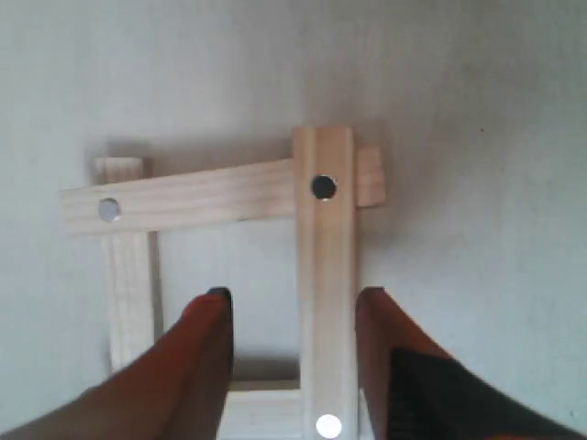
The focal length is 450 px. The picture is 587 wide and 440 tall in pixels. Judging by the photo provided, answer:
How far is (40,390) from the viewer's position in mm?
182

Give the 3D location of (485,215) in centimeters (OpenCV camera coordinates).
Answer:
(5.5, 0.5, 12.9)

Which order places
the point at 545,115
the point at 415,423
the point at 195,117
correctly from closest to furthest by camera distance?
the point at 415,423 < the point at 545,115 < the point at 195,117

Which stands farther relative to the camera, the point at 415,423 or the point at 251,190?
the point at 251,190

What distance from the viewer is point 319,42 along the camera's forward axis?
0.442 ft

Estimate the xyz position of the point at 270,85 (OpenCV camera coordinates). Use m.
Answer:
(-0.007, -0.035, 0.140)

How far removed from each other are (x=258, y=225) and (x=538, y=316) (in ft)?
0.284

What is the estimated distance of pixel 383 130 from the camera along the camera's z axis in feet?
0.435

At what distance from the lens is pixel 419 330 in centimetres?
9.4

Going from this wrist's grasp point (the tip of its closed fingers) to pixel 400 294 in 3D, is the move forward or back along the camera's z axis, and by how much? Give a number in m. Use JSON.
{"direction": "forward", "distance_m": 0.019}

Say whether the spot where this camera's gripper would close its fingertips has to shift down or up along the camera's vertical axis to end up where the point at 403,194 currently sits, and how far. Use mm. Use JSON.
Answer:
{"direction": "up", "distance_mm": 33}

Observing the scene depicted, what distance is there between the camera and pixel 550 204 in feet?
0.407

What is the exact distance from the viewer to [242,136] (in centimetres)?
14.5

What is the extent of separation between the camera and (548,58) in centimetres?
11.9

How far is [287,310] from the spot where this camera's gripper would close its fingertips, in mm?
30

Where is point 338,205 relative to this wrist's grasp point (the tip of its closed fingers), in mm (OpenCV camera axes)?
(11, -30, 6)

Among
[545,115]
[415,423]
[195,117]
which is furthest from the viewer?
[195,117]

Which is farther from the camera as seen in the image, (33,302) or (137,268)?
(33,302)

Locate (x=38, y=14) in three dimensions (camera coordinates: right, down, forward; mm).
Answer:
(-89, -65, 160)

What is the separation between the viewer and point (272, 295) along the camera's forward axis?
0.492 feet

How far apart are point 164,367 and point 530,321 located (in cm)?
10.4

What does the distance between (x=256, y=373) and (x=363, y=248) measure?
5.8 cm

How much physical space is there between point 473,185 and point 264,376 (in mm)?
92

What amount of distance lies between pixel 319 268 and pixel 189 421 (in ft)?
0.200

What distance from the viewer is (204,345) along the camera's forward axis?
0.088 meters

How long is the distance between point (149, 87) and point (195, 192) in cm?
4.2

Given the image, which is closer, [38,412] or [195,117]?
[195,117]
